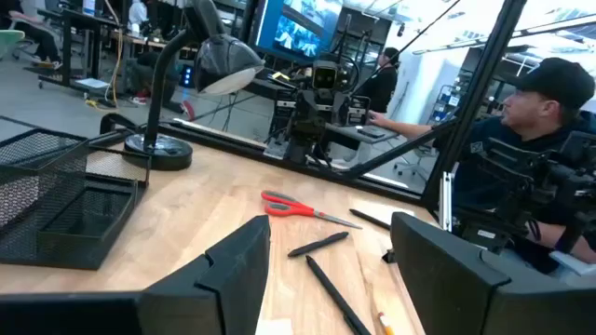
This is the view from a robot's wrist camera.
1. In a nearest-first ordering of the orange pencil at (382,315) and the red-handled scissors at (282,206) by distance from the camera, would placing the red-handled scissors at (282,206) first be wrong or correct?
wrong
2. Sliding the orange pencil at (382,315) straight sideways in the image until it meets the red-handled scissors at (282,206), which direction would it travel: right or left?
left
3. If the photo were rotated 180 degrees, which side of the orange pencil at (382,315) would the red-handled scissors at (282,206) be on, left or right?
right
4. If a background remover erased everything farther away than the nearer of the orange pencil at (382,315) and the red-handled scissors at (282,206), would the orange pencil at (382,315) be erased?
no
